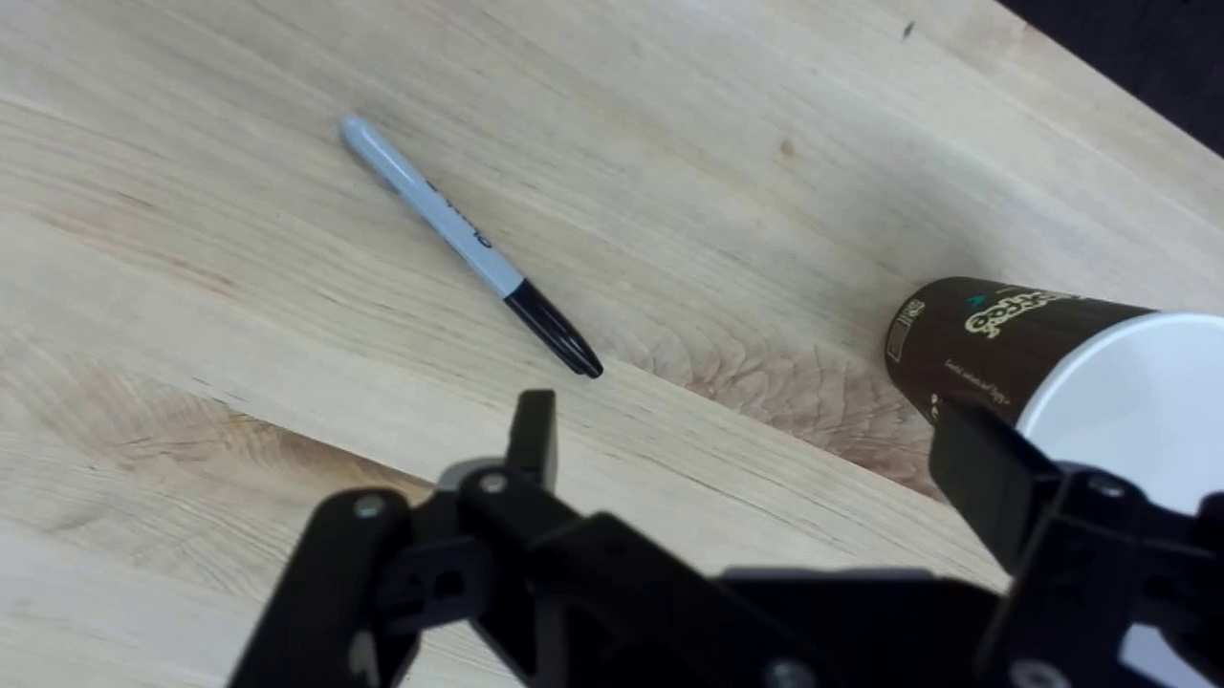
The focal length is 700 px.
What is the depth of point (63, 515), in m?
0.29
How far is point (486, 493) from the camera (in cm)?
11.1
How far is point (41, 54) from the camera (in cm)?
24.2
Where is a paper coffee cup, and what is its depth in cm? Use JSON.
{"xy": [1009, 340], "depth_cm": 23.5}
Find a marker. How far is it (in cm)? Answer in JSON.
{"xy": [503, 278], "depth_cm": 27.5}
